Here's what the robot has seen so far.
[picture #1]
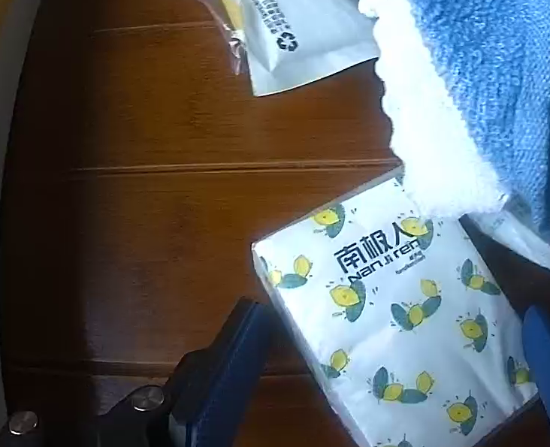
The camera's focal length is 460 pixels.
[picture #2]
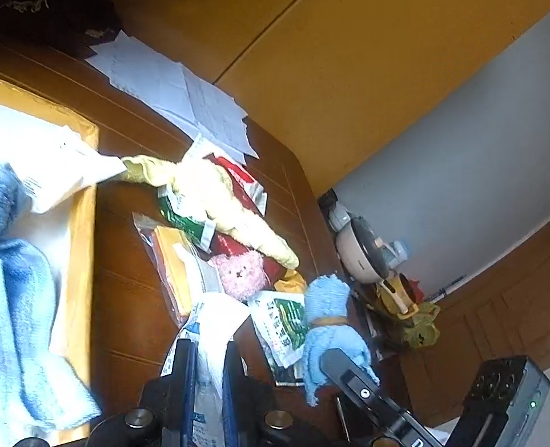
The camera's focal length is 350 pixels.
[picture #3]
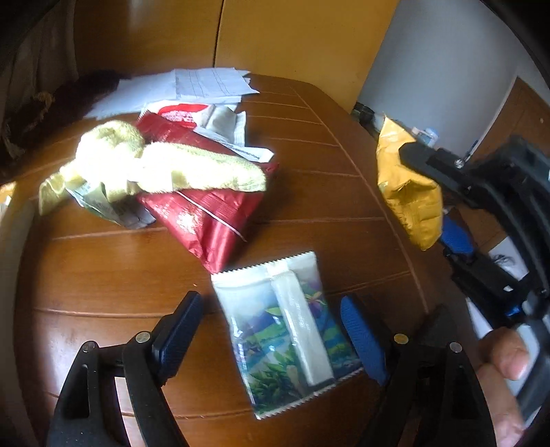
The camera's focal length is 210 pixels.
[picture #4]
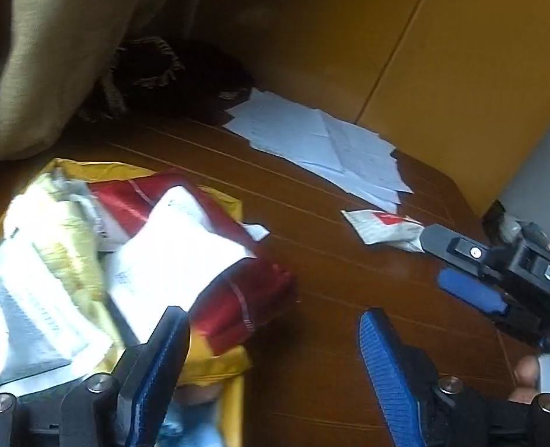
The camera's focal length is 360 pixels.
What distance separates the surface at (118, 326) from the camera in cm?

17.7 centimetres

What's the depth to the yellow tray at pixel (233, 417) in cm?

17.7 centimetres

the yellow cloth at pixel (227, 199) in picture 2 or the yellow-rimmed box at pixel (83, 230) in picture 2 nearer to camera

the yellow-rimmed box

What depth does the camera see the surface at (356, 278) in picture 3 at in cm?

15.8 centimetres

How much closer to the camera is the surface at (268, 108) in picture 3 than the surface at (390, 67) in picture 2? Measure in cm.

44.8 centimetres

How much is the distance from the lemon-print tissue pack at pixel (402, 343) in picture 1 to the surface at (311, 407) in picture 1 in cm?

3.5 centimetres

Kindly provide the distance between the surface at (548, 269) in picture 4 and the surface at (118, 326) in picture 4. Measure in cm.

22.0 centimetres

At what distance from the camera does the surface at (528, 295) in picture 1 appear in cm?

13.1 centimetres

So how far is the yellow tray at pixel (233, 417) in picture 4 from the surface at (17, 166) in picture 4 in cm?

32.6 centimetres

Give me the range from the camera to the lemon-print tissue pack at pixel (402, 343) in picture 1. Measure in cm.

10.7 centimetres

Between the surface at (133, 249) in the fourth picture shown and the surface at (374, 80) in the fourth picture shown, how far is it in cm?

63.3 centimetres

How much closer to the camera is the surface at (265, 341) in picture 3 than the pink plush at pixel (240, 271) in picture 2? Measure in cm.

22.0 centimetres

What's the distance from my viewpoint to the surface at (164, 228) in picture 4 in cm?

20.7 centimetres

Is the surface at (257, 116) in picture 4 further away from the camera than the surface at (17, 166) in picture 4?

yep

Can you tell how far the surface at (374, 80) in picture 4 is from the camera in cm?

67.7 centimetres

